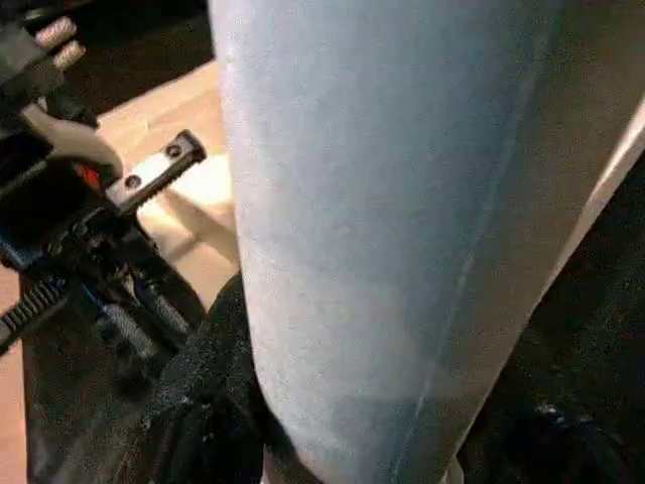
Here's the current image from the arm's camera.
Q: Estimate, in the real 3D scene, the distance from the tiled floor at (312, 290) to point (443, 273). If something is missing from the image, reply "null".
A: null
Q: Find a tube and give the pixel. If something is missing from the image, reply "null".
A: (384, 203)
